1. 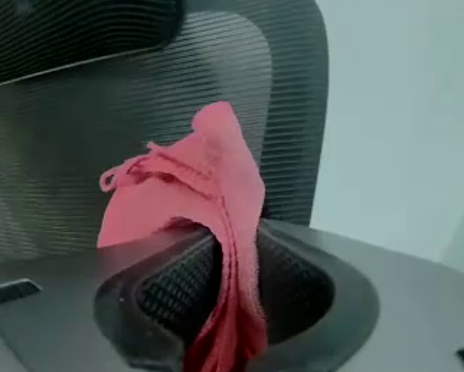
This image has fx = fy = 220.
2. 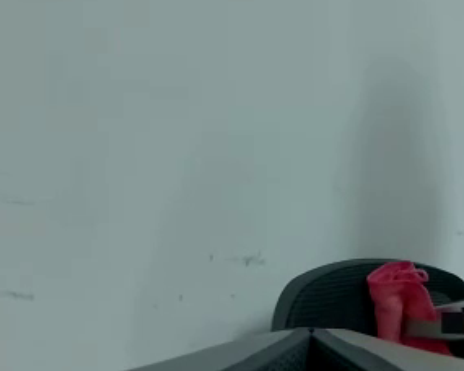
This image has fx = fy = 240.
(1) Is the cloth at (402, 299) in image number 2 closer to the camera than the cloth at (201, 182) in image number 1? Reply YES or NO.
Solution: NO
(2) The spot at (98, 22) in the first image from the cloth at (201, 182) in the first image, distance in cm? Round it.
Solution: 10 centimetres
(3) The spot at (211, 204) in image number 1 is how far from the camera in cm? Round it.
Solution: 11 centimetres
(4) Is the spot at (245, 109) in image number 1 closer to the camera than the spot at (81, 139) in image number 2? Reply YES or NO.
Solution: YES
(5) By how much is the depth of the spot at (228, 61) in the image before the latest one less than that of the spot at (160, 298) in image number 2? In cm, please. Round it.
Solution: 14 centimetres
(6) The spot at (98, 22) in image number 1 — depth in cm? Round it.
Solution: 9 centimetres
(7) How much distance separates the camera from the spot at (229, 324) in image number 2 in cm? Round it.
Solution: 29 centimetres
